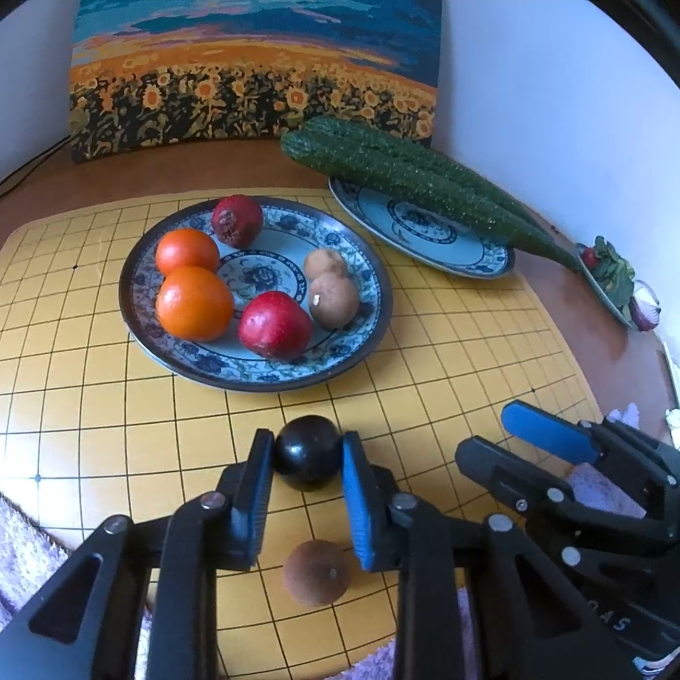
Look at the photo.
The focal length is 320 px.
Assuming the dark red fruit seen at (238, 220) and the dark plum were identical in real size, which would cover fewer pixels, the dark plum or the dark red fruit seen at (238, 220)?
The dark red fruit
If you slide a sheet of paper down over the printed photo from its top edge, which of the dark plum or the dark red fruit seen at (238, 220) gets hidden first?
The dark red fruit
